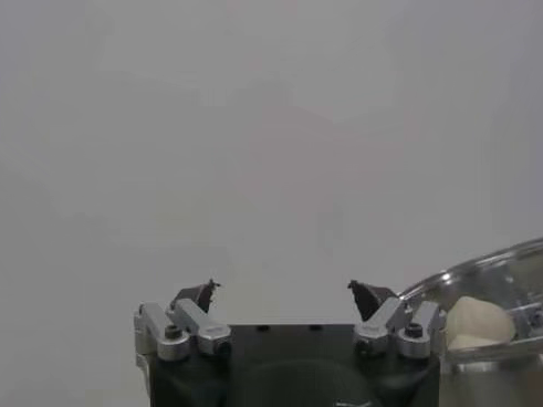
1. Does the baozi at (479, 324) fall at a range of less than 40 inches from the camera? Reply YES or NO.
YES
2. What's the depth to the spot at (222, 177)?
It's about 25.5 inches away.
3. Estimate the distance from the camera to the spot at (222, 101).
Roughly 25.9 inches.
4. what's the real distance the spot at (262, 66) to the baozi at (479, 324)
20.8 inches or so.
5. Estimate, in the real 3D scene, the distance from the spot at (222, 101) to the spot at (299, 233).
Around 10.8 inches, point to point.
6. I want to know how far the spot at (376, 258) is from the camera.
Somewhere near 25.7 inches.
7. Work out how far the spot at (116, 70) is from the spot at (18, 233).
Roughly 13.1 inches in a straight line.
